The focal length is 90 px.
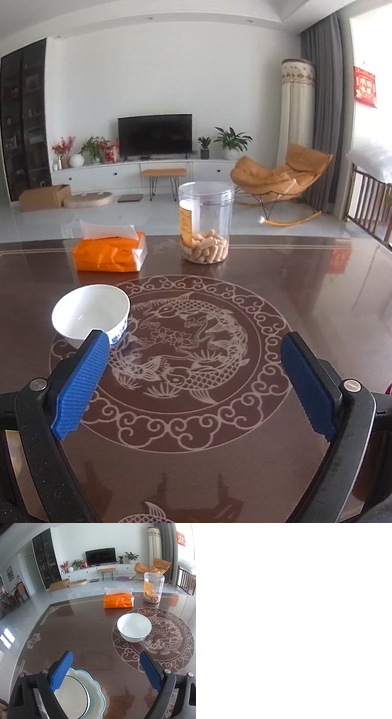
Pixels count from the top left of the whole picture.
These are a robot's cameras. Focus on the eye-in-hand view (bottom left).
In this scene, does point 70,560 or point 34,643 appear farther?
point 70,560

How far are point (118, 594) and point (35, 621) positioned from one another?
6.146 ft

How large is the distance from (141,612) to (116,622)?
140 millimetres

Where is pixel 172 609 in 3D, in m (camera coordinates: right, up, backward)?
(0.400, 0.072, -0.381)

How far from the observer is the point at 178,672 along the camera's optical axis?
0.167 m

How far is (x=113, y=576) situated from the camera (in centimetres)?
250.7

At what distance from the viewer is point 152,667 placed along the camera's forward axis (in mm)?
69

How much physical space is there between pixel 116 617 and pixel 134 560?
2.670 m

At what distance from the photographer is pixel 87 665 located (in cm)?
26.3

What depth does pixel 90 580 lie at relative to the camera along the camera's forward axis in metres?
2.602

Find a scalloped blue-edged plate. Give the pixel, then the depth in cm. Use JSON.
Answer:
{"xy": [97, 700], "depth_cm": 14.6}

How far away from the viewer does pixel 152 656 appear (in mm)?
239

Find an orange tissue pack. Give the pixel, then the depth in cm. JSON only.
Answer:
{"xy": [118, 601], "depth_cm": 43.5}

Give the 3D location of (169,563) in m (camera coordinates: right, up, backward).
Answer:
(1.544, 1.338, -1.286)

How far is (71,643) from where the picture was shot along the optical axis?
0.340m

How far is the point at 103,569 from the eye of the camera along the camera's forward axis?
93.22 inches

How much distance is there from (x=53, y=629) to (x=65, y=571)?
2856 millimetres

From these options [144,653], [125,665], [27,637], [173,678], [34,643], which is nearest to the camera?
[173,678]

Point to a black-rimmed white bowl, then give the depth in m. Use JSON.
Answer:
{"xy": [72, 696], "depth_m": 0.156}

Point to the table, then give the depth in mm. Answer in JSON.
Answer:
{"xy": [82, 628], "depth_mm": 389}

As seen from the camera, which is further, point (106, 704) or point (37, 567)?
point (37, 567)
